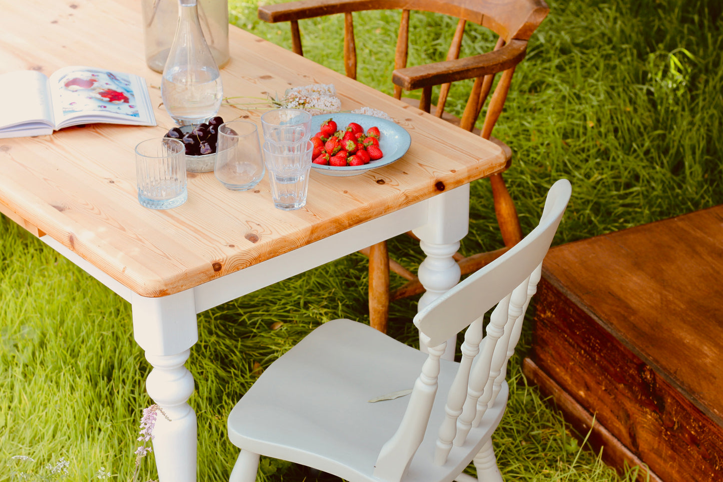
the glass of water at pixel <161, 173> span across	0.3 feet
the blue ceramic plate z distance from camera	7.2 feet
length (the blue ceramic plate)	0.6 feet
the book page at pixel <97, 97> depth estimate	7.5 feet
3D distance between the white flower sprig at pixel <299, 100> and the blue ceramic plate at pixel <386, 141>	0.8 feet
